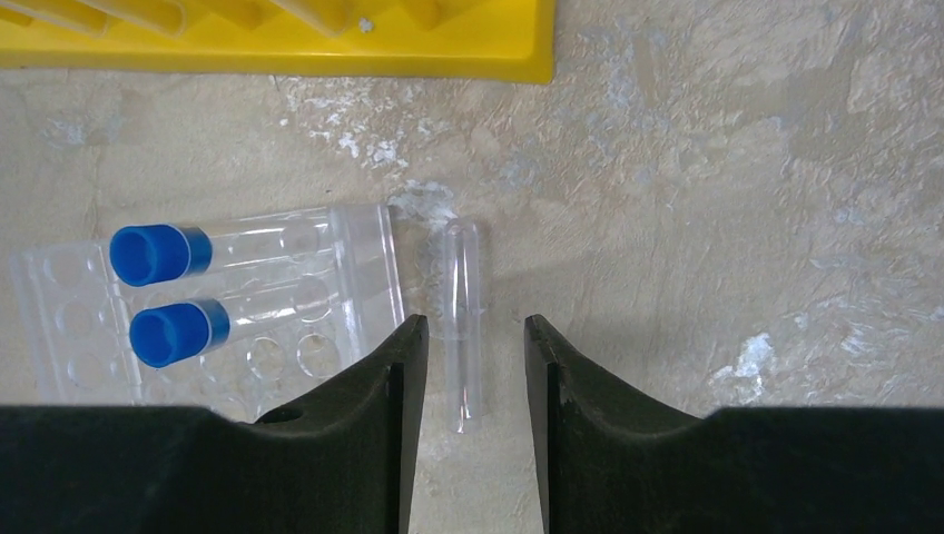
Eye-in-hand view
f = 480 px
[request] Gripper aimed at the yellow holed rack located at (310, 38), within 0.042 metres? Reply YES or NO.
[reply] NO
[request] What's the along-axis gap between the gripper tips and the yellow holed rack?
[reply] Approx. 0.079 metres
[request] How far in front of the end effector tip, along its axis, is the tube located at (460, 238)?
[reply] Approx. 0.036 metres
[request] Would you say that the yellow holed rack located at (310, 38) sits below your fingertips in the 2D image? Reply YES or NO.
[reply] NO
